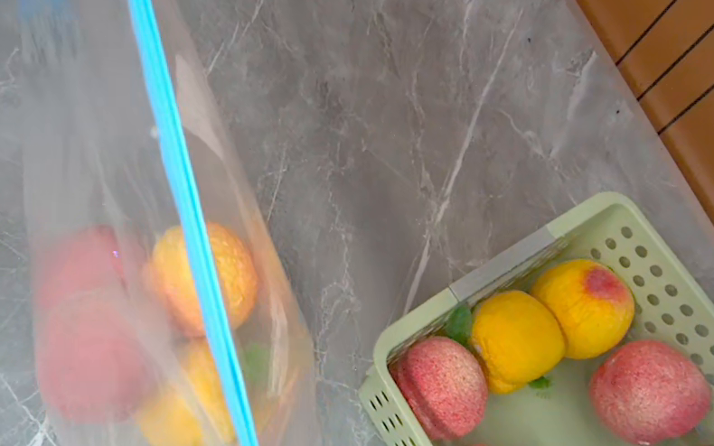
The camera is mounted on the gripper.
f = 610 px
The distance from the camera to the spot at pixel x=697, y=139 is 0.57m.
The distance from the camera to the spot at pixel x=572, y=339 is 0.41m.
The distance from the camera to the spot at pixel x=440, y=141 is 0.51m.
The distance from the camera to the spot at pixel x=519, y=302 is 0.40m.
